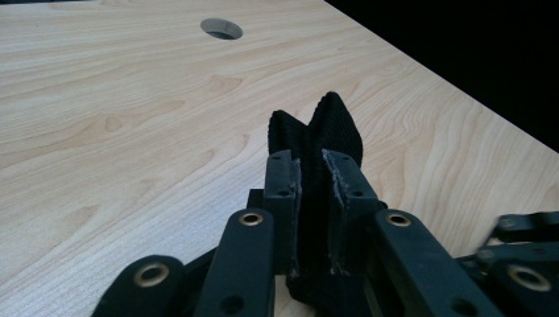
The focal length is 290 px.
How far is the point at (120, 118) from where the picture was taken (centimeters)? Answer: 21.1 cm
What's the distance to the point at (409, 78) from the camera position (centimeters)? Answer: 39.1 cm
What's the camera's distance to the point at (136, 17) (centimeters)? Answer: 30.4 cm
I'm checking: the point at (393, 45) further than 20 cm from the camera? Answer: Yes
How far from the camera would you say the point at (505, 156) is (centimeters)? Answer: 32.6 cm
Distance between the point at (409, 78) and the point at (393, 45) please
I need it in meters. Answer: 0.142 m
